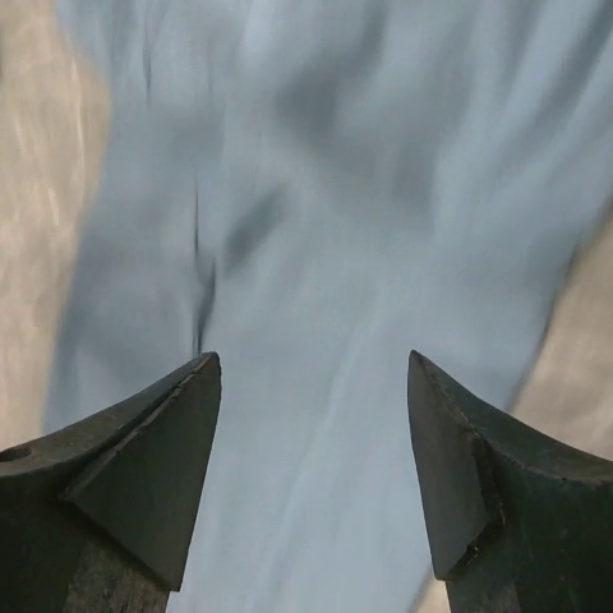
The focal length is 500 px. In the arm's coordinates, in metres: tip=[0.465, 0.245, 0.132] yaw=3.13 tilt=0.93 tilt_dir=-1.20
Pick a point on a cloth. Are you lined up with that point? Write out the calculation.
Cloth: at (349, 184)
Where the gripper would land if it went straight down: (421, 333)
Gap right in the image ≈ -0.038 m
Gap up in the image ≈ 0.077 m
Image right, in the arm's axes = (cos(yaw), sin(yaw)) = (cos(3.13), sin(3.13)) = (-1.000, 0.012)
Image up, in the arm's axes = (-sin(yaw), cos(yaw)) = (-0.012, -1.000)
Move = gap right · image right + gap up · image up = -0.038 · (-1.000, 0.012) + 0.077 · (-0.012, -1.000) = (0.037, -0.077) m
Target = tip + move = (0.465, 0.245) + (0.037, -0.077) = (0.502, 0.168) m
Length of the move = √(0.037² + (-0.077)²) = 0.085 m
Lined up (within 0.02 m)? 0.085 ≥ 0.02, so no
